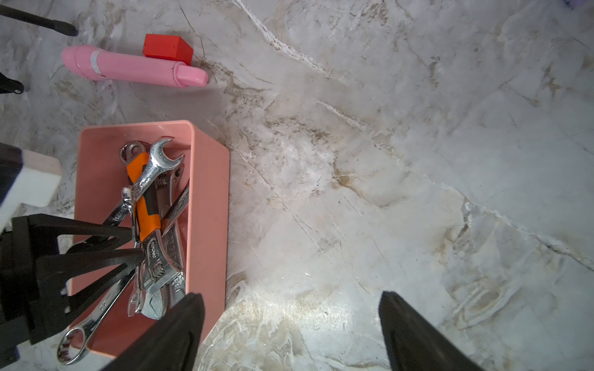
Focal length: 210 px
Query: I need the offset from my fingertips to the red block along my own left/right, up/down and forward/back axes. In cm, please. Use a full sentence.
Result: To bring the fingertips to the red block, the gripper must move 17.6 cm left, 11.8 cm up and 26.8 cm forward.
